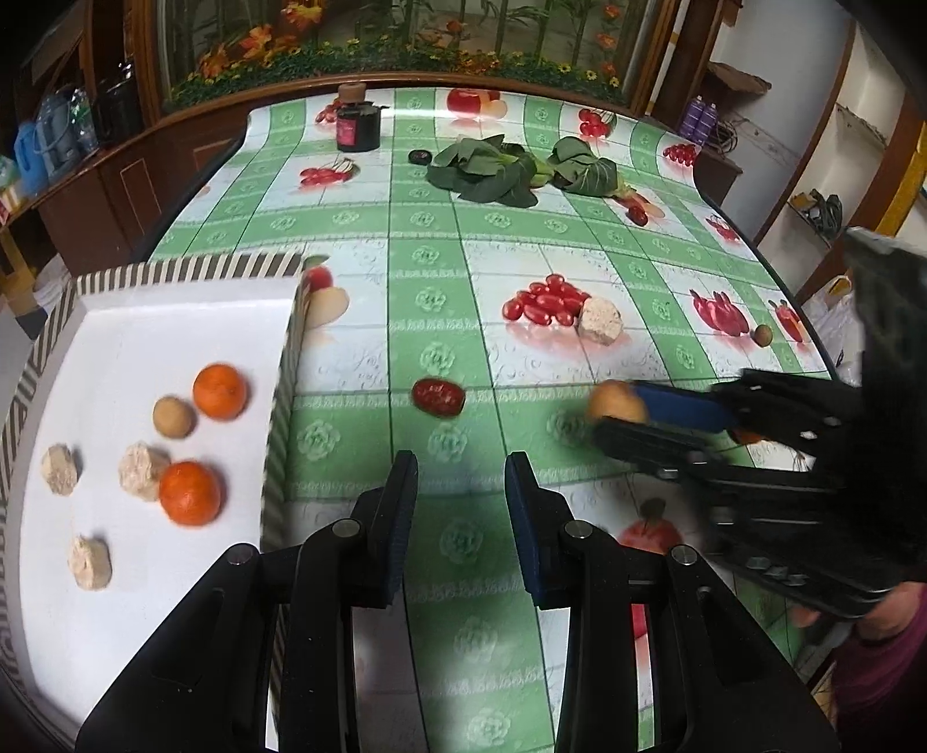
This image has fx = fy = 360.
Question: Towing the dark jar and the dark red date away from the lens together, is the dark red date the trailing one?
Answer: Yes.

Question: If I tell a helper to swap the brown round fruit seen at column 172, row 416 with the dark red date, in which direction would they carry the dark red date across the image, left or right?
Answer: Left.

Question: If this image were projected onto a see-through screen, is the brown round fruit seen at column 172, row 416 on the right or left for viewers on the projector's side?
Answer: Left.

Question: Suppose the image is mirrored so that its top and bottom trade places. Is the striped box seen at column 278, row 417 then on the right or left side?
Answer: Left.

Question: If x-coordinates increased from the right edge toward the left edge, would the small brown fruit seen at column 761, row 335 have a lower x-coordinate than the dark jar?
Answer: Yes.

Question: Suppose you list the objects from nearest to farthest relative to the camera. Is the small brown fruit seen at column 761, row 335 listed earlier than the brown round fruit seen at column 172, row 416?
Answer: No.

